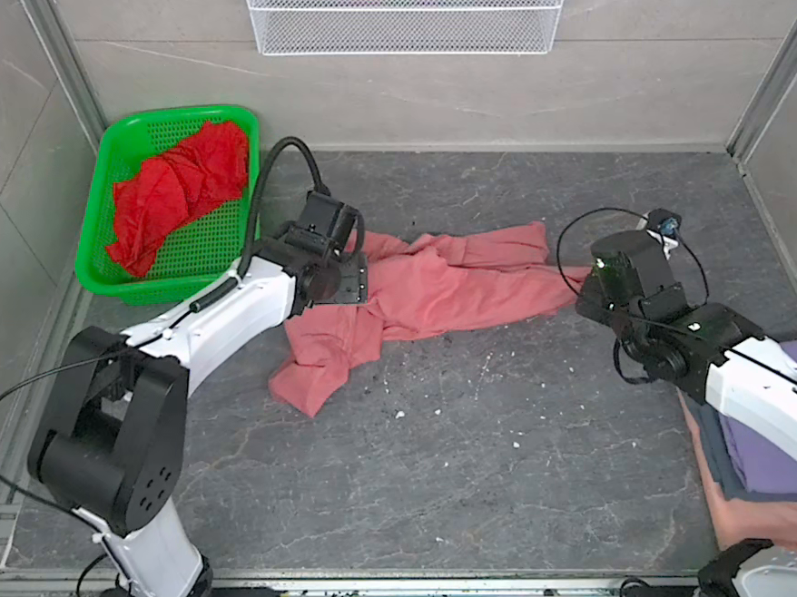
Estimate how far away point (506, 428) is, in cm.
90.1
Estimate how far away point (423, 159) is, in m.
1.216
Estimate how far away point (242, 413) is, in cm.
91.3
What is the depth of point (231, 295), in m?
0.587
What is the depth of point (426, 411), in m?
0.915
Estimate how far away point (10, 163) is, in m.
0.971
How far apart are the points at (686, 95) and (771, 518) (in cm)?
69.2
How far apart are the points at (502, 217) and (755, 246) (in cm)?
42.1
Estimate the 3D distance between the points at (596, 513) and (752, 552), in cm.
19.8
